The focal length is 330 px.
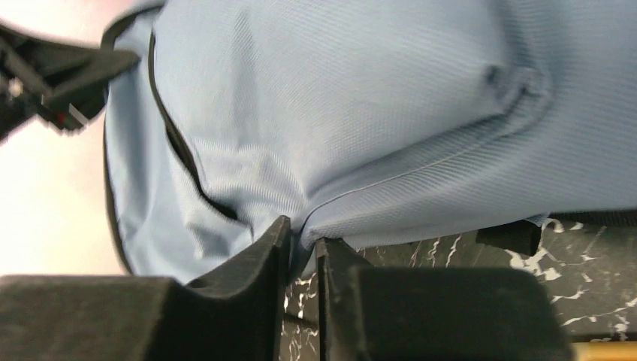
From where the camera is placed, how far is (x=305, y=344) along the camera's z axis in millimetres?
393

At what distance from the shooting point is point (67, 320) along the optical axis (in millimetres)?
30

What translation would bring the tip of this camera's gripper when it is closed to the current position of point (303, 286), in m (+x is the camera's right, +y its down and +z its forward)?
(-0.010, 0.103, 0.234)

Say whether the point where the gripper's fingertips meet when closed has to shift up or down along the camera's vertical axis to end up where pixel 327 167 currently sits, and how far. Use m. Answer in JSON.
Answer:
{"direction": "up", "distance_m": 0.024}

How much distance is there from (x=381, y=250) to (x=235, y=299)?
24.0cm

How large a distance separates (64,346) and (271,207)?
159 mm

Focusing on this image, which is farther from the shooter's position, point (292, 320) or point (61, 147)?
point (61, 147)

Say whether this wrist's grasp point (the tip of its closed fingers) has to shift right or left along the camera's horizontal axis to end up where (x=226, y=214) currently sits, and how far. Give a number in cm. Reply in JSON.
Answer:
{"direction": "left", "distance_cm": 5.6}

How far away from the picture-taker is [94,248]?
2.284 feet

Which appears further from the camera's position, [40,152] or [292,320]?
[40,152]

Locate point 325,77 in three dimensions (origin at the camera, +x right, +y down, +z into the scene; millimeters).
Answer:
(3, -43, 131)

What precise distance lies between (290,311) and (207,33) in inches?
13.30

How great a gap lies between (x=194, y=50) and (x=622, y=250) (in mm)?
257

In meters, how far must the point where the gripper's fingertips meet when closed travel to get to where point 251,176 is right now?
0.057

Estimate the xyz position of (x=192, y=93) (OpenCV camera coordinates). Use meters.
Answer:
(-0.081, -0.058, 0.208)

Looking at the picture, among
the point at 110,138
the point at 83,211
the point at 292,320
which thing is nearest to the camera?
the point at 110,138

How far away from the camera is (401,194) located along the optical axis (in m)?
0.121

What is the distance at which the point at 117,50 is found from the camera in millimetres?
298

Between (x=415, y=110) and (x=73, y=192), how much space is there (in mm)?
714

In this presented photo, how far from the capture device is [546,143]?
0.103 m

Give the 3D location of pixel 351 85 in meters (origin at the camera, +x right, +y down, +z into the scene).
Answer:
(0.012, -0.037, 0.123)

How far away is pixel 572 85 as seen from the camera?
3.86 inches

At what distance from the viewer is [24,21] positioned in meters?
0.462

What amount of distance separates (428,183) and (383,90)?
0.037 metres

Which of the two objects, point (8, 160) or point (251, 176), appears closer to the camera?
point (251, 176)

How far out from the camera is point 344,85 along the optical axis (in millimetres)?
125

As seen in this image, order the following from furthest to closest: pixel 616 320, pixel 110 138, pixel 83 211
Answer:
pixel 83 211
pixel 110 138
pixel 616 320
